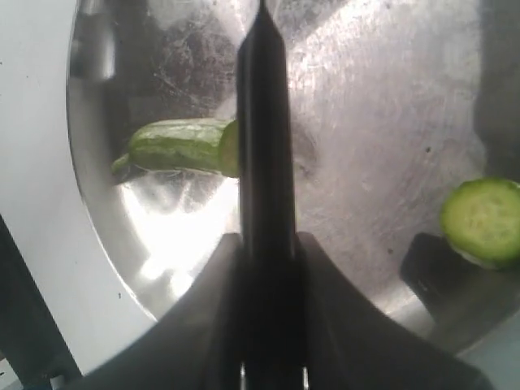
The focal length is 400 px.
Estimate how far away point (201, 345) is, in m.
0.073
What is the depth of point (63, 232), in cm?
29.9
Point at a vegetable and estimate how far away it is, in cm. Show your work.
Pixel: (481, 211)
Edges: (480, 179), (480, 265)
Apparent size = 265 - 179 = 86 px
Actual size ~ 2.9 cm
Distance = focal length * actual size / apparent size = 400 * 2.9 / 86 = 13.5 cm
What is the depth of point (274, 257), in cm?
10.5
